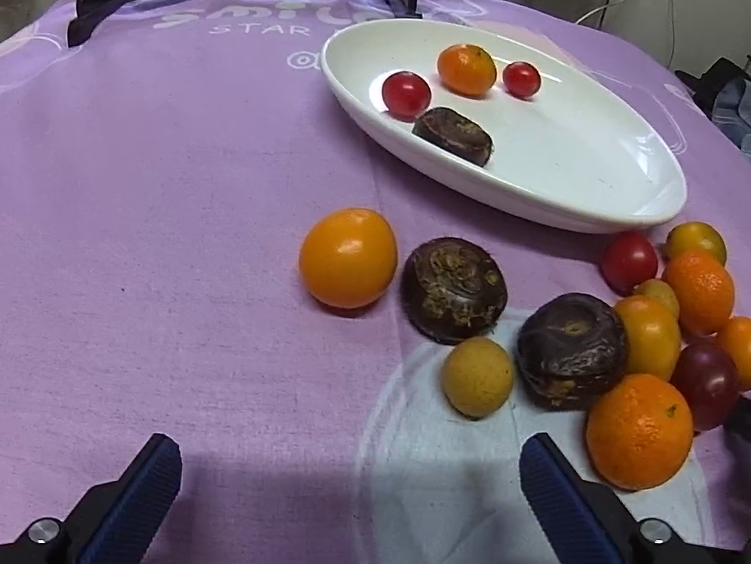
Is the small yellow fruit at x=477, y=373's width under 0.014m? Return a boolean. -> False
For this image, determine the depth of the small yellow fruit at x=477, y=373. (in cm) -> The small yellow fruit at x=477, y=373 sits about 13.9cm away.
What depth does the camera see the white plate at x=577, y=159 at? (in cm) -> Close to 25.6cm.
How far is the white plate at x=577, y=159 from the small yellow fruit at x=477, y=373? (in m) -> roughly 0.205m
